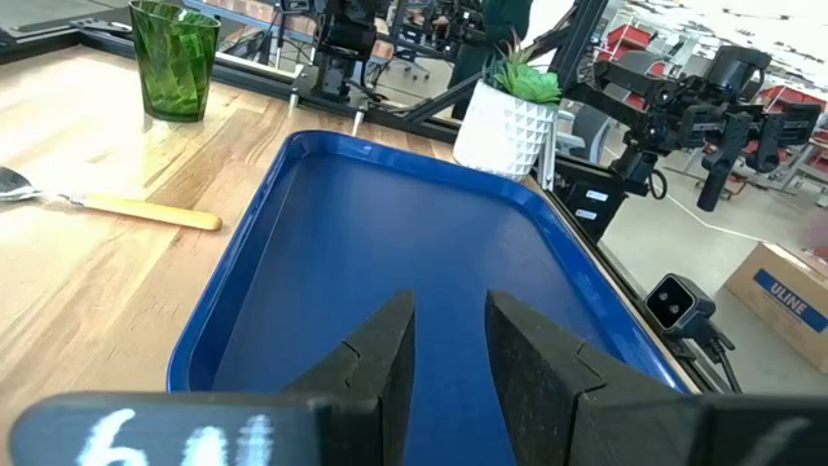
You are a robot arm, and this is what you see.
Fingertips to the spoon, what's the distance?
0.367 m in a straight line.
